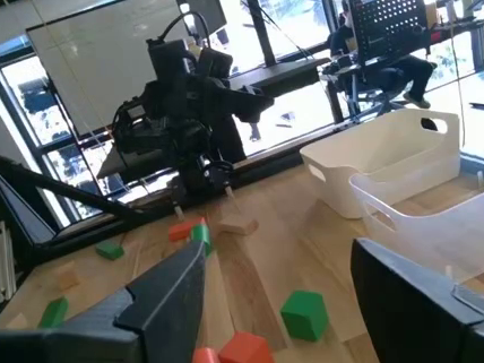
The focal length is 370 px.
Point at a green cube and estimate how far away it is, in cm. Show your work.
Position in the image: (305, 314)
Edges: (297, 290), (311, 340)
Size in the image = √((311 - 297)² + (340 - 290)²) = 52 px
True size ≈ 4.5 cm
Depth = focal length × true size / size in the image = 370 × 4.5 / 52 = 32.0 cm
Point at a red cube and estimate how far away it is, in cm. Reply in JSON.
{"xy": [243, 356], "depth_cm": 29.5}
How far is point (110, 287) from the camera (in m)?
0.539
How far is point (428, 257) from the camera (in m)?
0.318
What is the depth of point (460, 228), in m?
0.302
